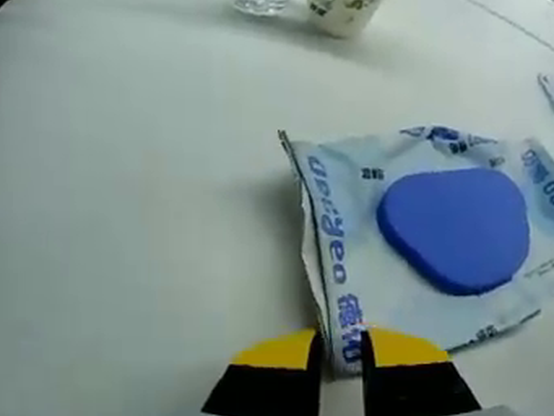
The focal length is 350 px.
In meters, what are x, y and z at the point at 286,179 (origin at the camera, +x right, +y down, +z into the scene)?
(0.005, -0.014, 0.175)

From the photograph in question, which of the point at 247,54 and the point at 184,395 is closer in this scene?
the point at 184,395

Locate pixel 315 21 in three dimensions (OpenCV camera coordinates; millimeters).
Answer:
(26, -144, 239)

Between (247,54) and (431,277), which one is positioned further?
(247,54)

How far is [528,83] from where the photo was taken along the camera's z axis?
0.297 meters

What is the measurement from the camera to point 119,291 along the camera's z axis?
0.134m

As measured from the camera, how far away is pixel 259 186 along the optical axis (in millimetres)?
170

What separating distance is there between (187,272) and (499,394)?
0.547 ft

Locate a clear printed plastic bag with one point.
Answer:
(346, 223)

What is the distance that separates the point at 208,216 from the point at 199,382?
7.4cm

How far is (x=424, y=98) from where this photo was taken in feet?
0.756

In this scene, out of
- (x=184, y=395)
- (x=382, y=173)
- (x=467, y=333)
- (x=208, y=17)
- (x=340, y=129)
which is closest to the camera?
(x=184, y=395)

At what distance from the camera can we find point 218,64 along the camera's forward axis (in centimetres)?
20.7

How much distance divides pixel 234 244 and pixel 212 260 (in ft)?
0.042

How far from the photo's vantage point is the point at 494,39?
0.333 metres

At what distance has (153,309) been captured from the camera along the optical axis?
0.438 feet

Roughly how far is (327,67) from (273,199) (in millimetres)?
115

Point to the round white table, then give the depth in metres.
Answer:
[70,199], 0.147 metres

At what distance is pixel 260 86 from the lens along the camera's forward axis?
0.203 meters
